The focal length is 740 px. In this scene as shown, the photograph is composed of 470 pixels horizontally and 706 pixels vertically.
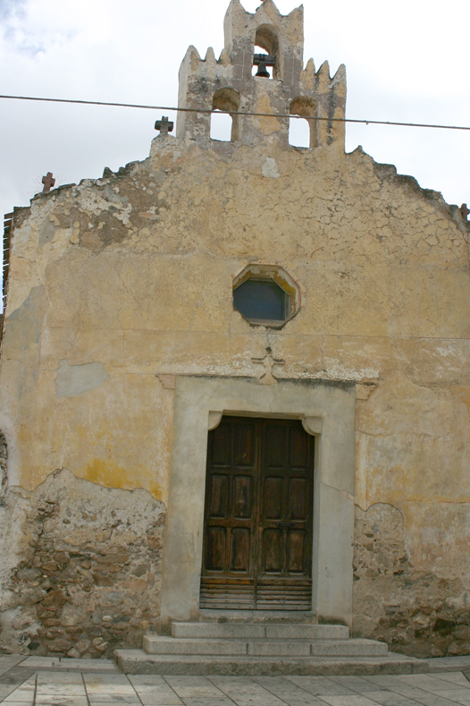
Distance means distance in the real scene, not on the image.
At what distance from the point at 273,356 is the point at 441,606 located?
3.26 metres

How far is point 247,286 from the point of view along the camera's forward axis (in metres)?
8.69

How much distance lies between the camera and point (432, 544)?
26.6 ft

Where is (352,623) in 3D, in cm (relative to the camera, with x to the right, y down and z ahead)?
(124, 284, 782)

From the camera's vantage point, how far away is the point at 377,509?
8.08 meters

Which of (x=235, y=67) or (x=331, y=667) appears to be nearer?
(x=331, y=667)

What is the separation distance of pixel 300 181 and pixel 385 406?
2.82m

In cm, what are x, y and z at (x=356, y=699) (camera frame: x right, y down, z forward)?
(97, 277, 597)

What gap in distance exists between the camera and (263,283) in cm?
876

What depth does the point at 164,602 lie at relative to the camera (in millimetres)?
7585

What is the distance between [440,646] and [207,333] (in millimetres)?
4197

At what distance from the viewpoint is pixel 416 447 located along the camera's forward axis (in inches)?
325

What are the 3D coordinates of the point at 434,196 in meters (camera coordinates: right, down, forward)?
(2.46, -1.93, 8.98)

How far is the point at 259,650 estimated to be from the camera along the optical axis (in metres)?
7.09

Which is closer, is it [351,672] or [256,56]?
[351,672]

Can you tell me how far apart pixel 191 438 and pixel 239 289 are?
1872 millimetres

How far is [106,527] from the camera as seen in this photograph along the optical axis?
301 inches

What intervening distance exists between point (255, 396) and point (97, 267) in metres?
2.24

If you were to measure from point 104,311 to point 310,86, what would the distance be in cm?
383

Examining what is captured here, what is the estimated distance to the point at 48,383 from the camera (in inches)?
309

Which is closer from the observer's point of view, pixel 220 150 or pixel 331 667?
pixel 331 667
